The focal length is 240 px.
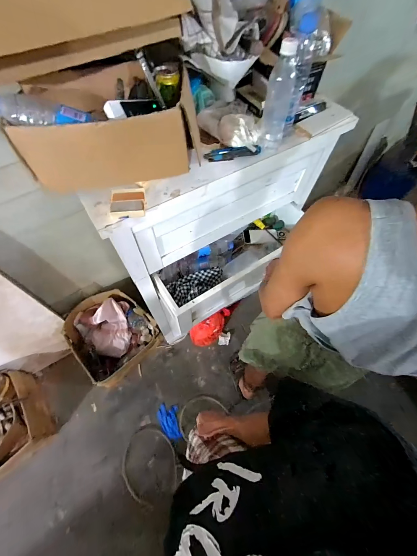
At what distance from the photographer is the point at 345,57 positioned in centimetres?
141.0

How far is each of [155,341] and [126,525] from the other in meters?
0.879

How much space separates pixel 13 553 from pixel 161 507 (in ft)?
2.197

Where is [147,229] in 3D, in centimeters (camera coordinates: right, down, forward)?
(-15.4, -12.2, 59.9)

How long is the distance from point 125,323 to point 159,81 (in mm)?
1178

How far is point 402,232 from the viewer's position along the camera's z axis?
261mm

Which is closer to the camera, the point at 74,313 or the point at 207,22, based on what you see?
the point at 207,22

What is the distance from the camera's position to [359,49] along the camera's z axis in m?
1.300

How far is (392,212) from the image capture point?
269 millimetres

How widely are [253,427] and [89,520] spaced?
1.234 metres

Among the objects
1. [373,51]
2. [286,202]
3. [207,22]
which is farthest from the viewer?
[373,51]

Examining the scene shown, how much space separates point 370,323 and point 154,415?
138.2 cm

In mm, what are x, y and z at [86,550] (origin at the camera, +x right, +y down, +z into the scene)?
(-564, 1256, 1105)

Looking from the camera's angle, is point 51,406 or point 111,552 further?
point 51,406

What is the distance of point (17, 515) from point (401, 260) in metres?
1.848

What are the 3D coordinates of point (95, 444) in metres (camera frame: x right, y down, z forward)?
(-0.613, 0.902, 1.299)

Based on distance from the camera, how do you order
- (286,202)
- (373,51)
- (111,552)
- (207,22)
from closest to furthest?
(207,22)
(286,202)
(111,552)
(373,51)

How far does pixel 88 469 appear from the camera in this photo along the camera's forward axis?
49.26 inches

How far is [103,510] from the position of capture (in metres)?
1.187

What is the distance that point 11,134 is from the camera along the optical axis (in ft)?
1.370

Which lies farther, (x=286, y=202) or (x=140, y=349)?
(x=140, y=349)

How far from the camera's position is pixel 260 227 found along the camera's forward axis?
3.478 feet

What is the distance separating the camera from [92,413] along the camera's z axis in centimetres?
136.8
